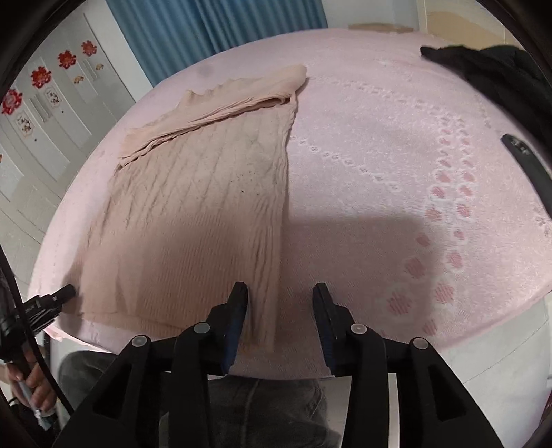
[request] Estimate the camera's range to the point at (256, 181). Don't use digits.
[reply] Seven inches.
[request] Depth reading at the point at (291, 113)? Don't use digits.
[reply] Nine inches.
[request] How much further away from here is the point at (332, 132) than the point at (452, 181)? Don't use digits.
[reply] Three inches.
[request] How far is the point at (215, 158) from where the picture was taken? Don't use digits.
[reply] Nine inches.
